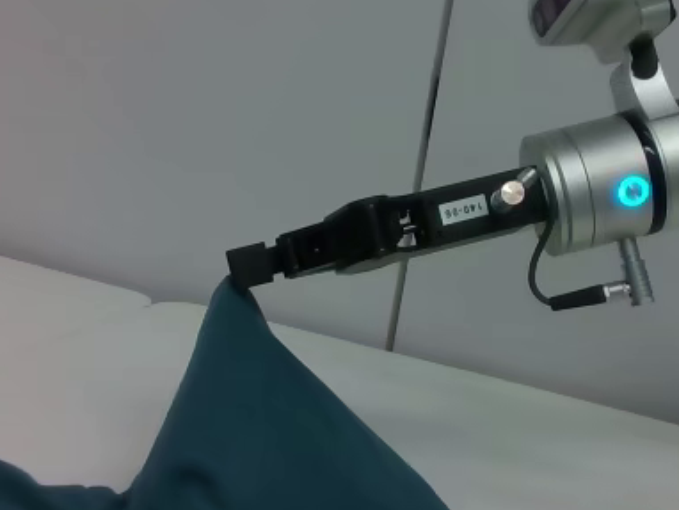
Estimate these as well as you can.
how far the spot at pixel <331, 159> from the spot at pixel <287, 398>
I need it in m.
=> It comes to 0.355 m.
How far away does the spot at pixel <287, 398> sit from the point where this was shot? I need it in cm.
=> Around 48.1 cm.
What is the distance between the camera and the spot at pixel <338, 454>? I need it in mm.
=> About 468 mm from the camera.
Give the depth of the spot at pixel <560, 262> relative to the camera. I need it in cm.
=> It's 77.0 cm away.
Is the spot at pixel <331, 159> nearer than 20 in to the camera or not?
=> No
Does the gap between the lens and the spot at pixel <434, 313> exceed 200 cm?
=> No
